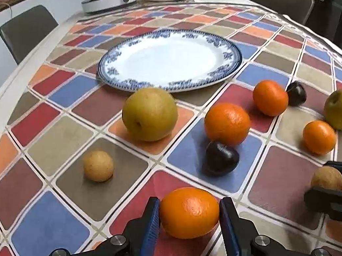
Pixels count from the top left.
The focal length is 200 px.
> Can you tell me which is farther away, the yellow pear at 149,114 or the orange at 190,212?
yellow pear
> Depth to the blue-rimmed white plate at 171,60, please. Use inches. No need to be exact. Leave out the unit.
11
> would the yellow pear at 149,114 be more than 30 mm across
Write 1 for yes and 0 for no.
1
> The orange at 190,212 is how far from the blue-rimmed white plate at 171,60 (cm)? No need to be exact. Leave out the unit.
25
